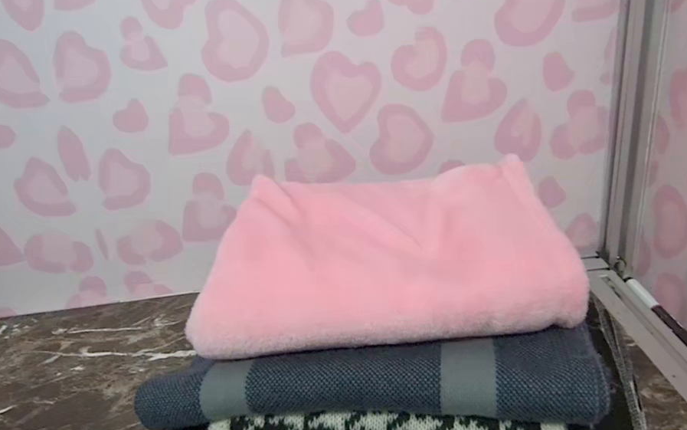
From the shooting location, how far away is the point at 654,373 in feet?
1.216

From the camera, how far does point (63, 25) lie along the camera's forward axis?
563 millimetres

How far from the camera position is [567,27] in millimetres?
543

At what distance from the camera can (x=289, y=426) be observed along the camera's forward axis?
31.3 cm

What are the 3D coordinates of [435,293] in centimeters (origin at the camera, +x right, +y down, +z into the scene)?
(5.5, 4.4, 29.6)

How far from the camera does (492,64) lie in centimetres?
55.7

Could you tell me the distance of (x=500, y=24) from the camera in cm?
54.5

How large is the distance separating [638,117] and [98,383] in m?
0.585

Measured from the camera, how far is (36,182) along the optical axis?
0.609 m

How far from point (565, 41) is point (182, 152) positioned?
426 mm

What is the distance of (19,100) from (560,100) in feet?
1.889

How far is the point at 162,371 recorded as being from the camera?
0.470 metres

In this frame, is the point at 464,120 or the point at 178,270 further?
the point at 178,270

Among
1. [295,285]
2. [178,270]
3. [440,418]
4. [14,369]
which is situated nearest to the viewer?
[440,418]

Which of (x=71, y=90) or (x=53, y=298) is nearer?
(x=71, y=90)

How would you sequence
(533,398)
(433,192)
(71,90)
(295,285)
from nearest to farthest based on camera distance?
(533,398) → (295,285) → (433,192) → (71,90)

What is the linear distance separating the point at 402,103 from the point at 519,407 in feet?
1.222

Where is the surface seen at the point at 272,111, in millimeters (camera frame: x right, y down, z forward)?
(-74, -101, 580)

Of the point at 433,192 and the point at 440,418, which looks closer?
the point at 440,418

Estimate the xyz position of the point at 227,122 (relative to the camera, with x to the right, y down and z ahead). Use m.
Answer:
(-0.122, -0.090, 0.585)

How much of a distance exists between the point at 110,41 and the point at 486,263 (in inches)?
17.83

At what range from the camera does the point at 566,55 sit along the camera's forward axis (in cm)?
55.1

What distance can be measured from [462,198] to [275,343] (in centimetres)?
16.8
